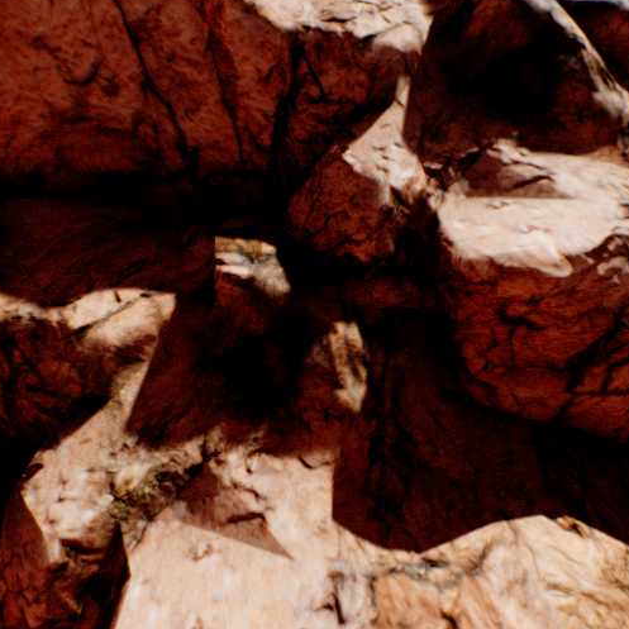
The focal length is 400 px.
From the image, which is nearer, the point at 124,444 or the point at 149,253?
the point at 124,444

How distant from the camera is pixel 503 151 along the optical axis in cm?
1653

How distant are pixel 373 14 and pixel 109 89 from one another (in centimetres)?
1193

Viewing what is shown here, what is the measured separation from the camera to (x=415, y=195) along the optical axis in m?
15.6

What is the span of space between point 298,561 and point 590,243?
1336cm

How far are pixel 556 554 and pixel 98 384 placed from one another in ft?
50.5

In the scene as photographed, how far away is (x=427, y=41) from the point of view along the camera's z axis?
18078 mm

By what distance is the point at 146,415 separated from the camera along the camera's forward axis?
1409 centimetres

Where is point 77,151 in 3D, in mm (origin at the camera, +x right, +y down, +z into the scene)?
(-11058, -7591, 18837)

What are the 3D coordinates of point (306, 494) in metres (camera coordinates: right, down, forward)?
(-0.26, 5.79, 12.85)

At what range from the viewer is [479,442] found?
1423 centimetres

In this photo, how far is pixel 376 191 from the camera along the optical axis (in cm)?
1480

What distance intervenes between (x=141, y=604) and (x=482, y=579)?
9.61 meters

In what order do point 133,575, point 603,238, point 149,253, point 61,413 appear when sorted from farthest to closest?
point 149,253
point 61,413
point 603,238
point 133,575

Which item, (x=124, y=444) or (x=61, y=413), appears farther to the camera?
(x=61, y=413)

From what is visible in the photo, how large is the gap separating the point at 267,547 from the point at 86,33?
2107 cm

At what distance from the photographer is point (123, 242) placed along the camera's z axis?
1675 centimetres

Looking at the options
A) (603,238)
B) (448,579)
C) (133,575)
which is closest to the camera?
(448,579)

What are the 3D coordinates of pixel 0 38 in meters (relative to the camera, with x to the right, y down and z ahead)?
(-13.05, -11.43, 16.82)

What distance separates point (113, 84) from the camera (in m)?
18.1

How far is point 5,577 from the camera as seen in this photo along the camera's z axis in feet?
43.8

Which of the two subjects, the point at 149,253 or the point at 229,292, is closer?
the point at 229,292

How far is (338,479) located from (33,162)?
19663mm
